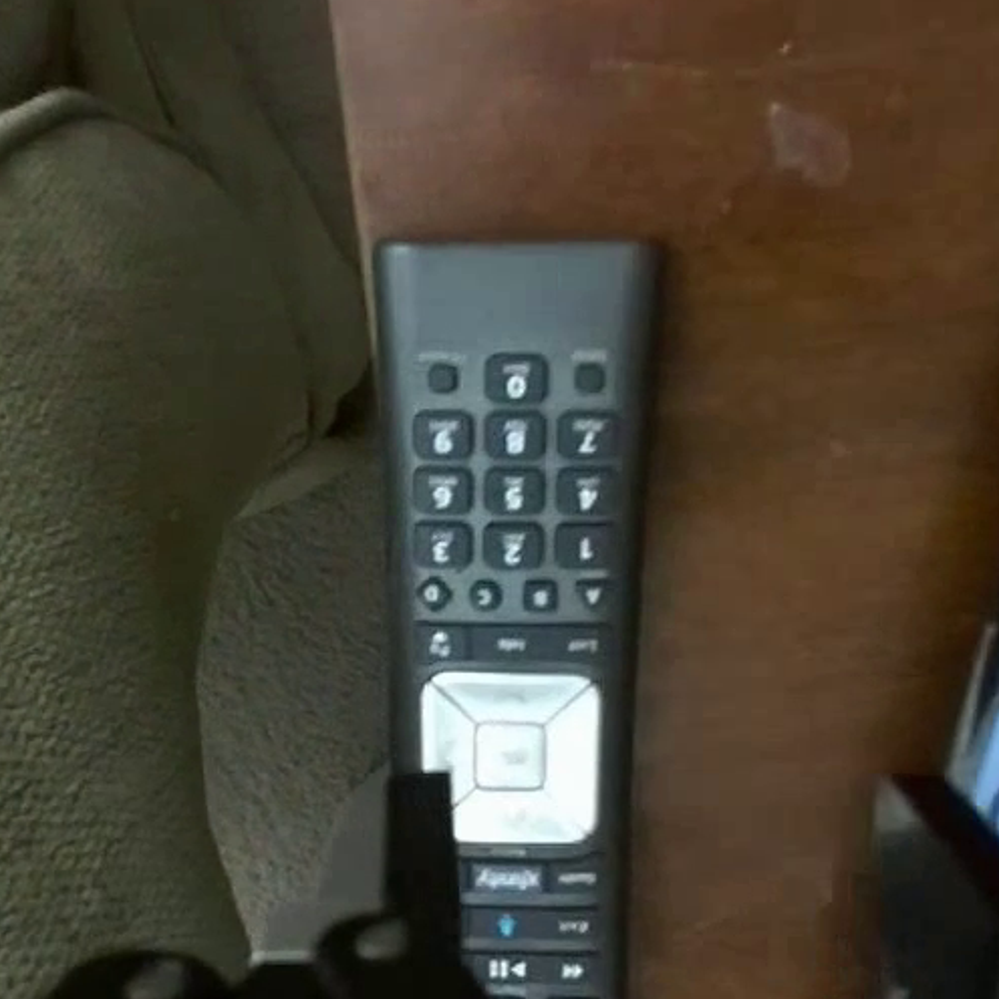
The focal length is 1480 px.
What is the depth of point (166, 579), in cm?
35.4
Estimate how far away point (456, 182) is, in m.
0.276
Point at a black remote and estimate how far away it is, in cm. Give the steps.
Position in the image: (518, 321)
Endpoints: (393, 657), (632, 668)
Span in pixels = sqrt((632 - 393)**2 + (668 - 657)**2) = 239 px
Real span ~ 4.5 cm
Distance = focal length * real span / span in pixels = 1480 * 4.5 / 239 = 27.9 cm
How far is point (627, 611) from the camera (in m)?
0.272
